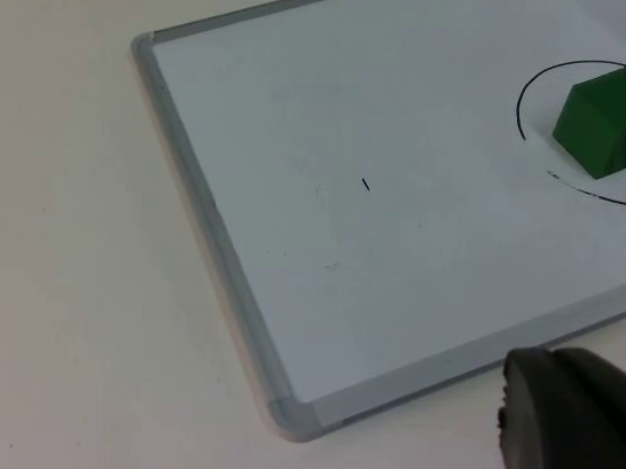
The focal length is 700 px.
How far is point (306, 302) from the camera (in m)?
0.44
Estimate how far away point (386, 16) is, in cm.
63.5
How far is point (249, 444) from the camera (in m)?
0.39
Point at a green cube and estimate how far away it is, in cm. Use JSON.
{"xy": [602, 124], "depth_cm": 47.4}
